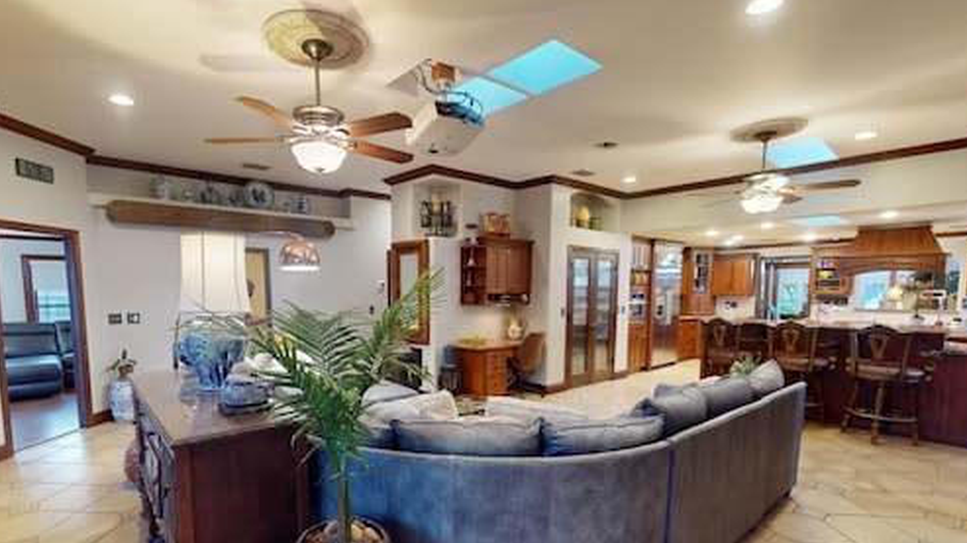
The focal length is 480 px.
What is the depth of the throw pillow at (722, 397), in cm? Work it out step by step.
Edge pixels: (706, 400), (751, 385)
True size ≈ 25.8 cm
Size in pixels = √((751 − 706)² + (400 − 385)²) = 47 px
Distance = focal length × true size ÷ size in pixels = 480 × 25.8 ÷ 47 = 263.5 cm
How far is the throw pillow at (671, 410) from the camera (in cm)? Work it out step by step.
Edge pixels: (632, 411), (707, 411)
True size ≈ 35.5 cm
Size in pixels = 707 − 632 = 75 px
Distance = focal length × true size ÷ size in pixels = 480 × 35.5 ÷ 75 = 227.2 cm
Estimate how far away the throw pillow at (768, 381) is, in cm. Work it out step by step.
Edge pixels: (751, 385), (782, 370)
True size ≈ 21.9 cm
Size in pixels = √((782 − 751)² + (385 − 370)²) = 34 px
Distance = focal length × true size ÷ size in pixels = 480 × 21.9 ÷ 34 = 309.2 cm
